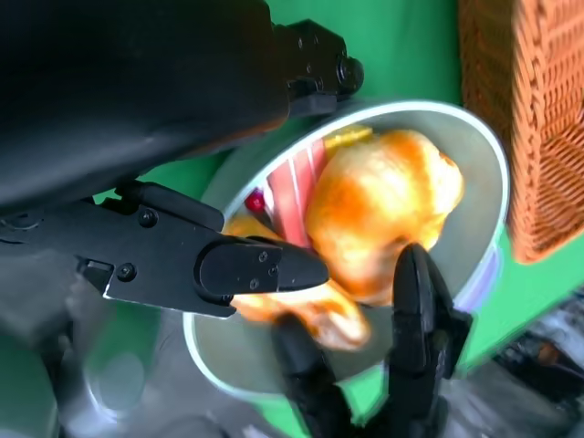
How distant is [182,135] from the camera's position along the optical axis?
7.8 centimetres

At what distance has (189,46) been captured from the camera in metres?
0.079

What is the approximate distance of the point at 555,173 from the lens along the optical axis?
33.5cm

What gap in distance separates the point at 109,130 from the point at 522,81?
20.4 centimetres

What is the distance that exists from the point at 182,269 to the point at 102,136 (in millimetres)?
52

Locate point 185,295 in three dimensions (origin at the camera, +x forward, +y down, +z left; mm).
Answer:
(111, 23, 35)

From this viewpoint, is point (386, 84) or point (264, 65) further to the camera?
point (386, 84)

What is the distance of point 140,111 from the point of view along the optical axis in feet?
0.234

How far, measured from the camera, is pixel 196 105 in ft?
0.262

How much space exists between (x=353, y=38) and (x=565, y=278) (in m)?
0.547

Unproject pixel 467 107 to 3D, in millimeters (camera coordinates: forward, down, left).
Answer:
(279, -89, -133)

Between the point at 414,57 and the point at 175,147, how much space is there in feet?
0.733

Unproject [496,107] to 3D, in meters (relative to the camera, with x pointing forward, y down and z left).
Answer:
(0.237, -0.075, -0.132)

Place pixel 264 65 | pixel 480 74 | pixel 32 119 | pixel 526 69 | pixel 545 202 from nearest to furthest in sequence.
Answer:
1. pixel 32 119
2. pixel 264 65
3. pixel 526 69
4. pixel 480 74
5. pixel 545 202

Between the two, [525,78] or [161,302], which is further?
[525,78]

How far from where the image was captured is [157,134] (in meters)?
0.074

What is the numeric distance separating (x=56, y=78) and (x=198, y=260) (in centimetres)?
6.3

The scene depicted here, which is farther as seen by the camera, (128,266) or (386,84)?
(386,84)

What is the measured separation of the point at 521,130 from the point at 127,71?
21.3cm

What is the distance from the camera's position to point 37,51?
0.202 feet

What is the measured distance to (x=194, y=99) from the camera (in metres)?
0.080

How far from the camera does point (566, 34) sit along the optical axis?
0.284m

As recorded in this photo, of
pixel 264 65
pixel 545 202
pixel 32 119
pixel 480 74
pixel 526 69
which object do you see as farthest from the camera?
pixel 545 202
